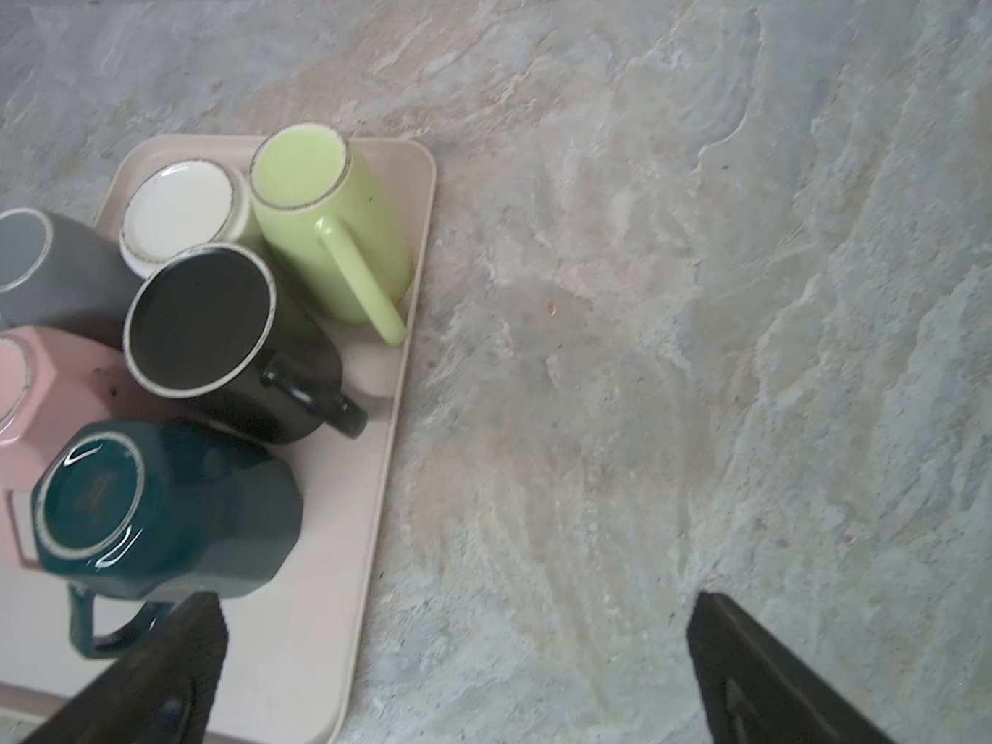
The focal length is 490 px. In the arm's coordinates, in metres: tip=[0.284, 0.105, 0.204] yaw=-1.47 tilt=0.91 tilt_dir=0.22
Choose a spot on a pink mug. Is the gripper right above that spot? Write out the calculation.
Pink mug: pixel (1, 402)
Going straight down, the gripper lands at: (498, 598)
Offset right in the picture ≈ -0.219 m
Offset up in the picture ≈ 0.079 m
Picture right, in the arm's axes = (cos(yaw), sin(yaw)) = (cos(-1.47), sin(-1.47)) = (0.101, -0.995)
Picture up, in the arm's axes = (-sin(yaw), cos(yaw)) = (0.995, 0.101)
Move = offset right * picture right + offset up * picture up = -0.219 * (0.101, -0.995) + 0.079 * (0.995, 0.101) = (0.056, 0.226) m
Target = tip + move = (0.284, 0.105) + (0.056, 0.226) = (0.340, 0.331) m
Length of the move = sqrt(0.056^2 + 0.226^2) = 0.233 m
Lined up (within 0.02 m)? 0.233 >= 0.02, so no
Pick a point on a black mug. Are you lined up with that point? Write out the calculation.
Black mug: pixel (212, 326)
Going straight down, the gripper lands at: (498, 598)
Offset right in the picture ≈ -0.131 m
Offset up in the picture ≈ 0.116 m
Picture right, in the arm's axes = (cos(yaw), sin(yaw)) = (cos(-1.47), sin(-1.47)) = (0.101, -0.995)
Picture up, in the arm's axes = (-sin(yaw), cos(yaw)) = (0.995, 0.101)
Move = offset right * picture right + offset up * picture up = -0.131 * (0.101, -0.995) + 0.116 * (0.995, 0.101) = (0.102, 0.142) m
Target = tip + move = (0.284, 0.105) + (0.102, 0.142) = (0.386, 0.247) m
Length of the move = sqrt(0.102^2 + 0.142^2) = 0.175 m
Lined up (within 0.02 m)? 0.175 >= 0.02, so no
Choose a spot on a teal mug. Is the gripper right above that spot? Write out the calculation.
Teal mug: pixel (143, 507)
Going straight down, the gripper lands at: (498, 598)
Offset right in the picture ≈ -0.134 m
Offset up in the picture ≈ 0.034 m
Picture right, in the arm's axes = (cos(yaw), sin(yaw)) = (cos(-1.47), sin(-1.47)) = (0.101, -0.995)
Picture up, in the arm's axes = (-sin(yaw), cos(yaw)) = (0.995, 0.101)
Move = offset right * picture right + offset up * picture up = -0.134 * (0.101, -0.995) + 0.034 * (0.995, 0.101) = (0.020, 0.137) m
Target = tip + move = (0.284, 0.105) + (0.020, 0.137) = (0.304, 0.242) m
Length of the move = sqrt(0.020^2 + 0.137^2) = 0.138 m
Lined up (within 0.02 m)? 0.138 >= 0.02, so no
